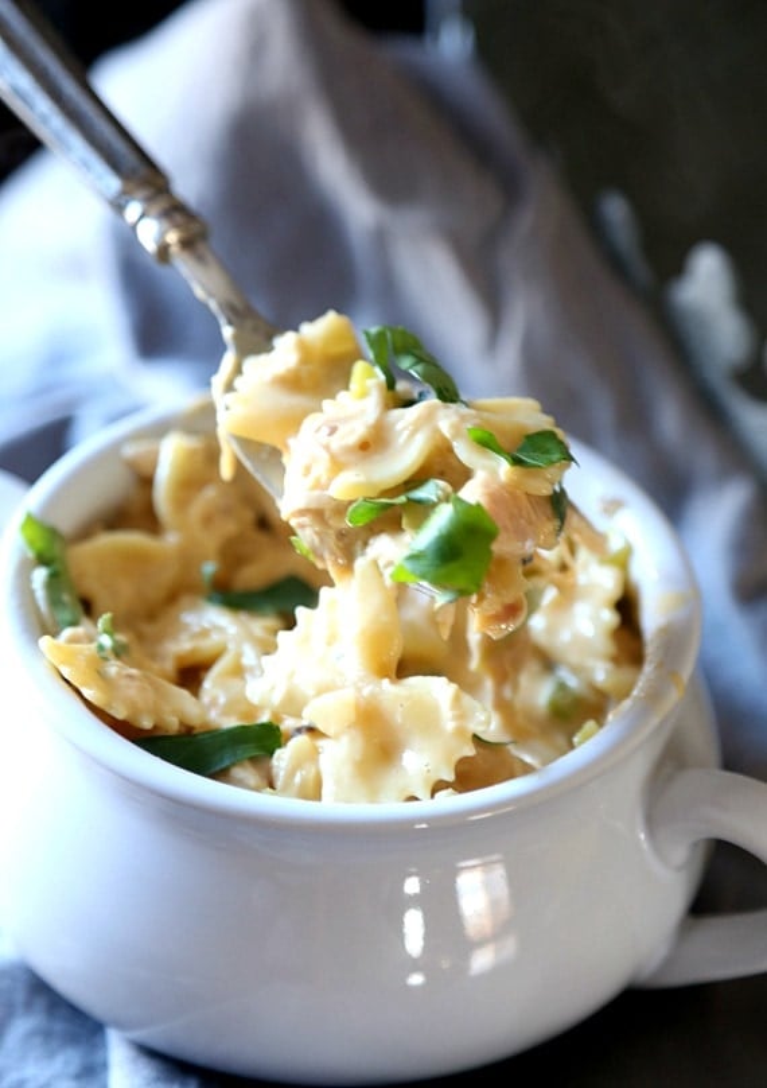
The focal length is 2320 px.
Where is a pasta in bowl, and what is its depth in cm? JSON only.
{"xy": [347, 586], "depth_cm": 41.5}
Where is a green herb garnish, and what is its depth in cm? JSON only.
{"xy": [215, 746], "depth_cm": 41.0}
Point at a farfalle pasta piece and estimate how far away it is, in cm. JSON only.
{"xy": [393, 738], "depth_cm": 39.9}
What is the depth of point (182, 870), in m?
0.389
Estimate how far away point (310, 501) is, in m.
0.409
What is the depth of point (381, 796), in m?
0.394
